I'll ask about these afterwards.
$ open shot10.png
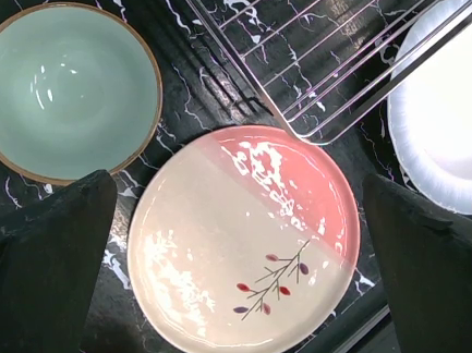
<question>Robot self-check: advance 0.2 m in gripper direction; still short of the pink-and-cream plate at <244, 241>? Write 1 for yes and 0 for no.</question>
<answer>0</answer>
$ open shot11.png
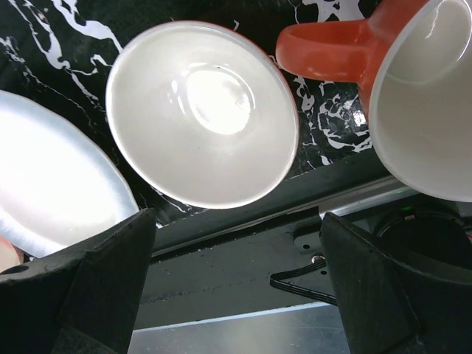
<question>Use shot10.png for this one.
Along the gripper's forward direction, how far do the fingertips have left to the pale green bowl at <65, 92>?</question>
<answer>Approximately 0.14 m.</answer>
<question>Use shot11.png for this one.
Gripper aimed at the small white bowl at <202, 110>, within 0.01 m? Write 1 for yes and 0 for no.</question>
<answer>0</answer>
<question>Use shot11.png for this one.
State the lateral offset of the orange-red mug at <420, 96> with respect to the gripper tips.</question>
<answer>Right 0.10 m.</answer>
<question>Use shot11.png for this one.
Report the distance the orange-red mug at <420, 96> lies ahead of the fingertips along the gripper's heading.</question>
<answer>Approximately 0.06 m.</answer>
